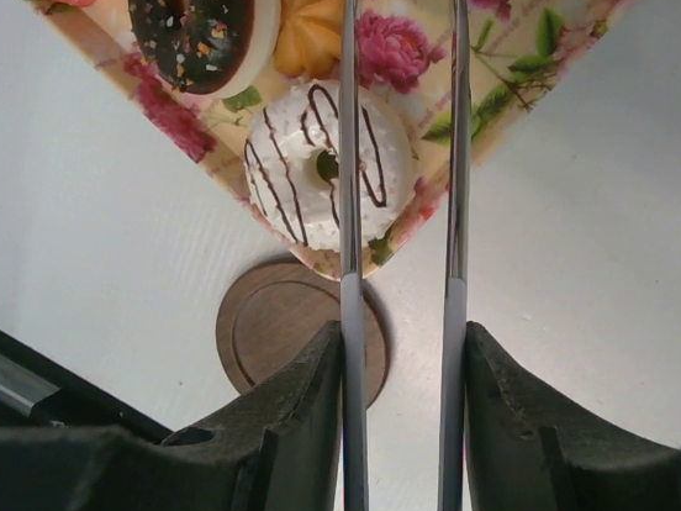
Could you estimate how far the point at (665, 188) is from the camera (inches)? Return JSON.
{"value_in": 7.9}
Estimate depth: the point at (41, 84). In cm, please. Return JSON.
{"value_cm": 27.9}
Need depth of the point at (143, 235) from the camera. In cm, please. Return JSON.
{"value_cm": 28.3}
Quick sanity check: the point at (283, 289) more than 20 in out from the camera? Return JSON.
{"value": false}
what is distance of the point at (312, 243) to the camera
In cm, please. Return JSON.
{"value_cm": 22.2}
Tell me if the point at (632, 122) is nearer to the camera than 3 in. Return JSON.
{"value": false}
